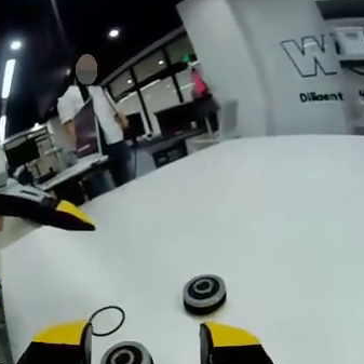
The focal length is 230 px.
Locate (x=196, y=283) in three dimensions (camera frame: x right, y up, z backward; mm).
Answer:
(17, -96, -203)

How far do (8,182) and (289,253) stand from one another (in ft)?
1.145

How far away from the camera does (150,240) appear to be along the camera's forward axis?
35.4cm

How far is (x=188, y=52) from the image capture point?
118.96 inches

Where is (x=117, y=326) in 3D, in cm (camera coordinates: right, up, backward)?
(-6.1, -14.3, -18.7)

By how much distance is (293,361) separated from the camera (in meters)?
0.115

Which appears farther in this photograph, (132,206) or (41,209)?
(132,206)

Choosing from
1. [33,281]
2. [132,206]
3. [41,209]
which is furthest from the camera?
[132,206]

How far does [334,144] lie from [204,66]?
1971 mm

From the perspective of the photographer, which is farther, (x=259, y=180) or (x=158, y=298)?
(x=259, y=180)

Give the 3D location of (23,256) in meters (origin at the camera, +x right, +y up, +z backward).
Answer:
(-0.348, -0.159, -0.395)

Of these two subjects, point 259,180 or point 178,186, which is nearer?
point 259,180

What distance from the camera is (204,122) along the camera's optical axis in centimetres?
246.9

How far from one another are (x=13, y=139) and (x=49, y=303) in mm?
4717

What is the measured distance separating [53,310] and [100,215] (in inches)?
12.67

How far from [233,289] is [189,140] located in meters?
2.060

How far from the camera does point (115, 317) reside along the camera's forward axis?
0.200 meters

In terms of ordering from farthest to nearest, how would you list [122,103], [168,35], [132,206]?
[122,103], [168,35], [132,206]

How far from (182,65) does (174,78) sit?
256 mm

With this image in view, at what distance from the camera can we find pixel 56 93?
67.8cm

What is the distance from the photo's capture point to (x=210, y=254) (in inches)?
11.06

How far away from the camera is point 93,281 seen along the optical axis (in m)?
0.272

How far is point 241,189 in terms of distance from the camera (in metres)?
0.474
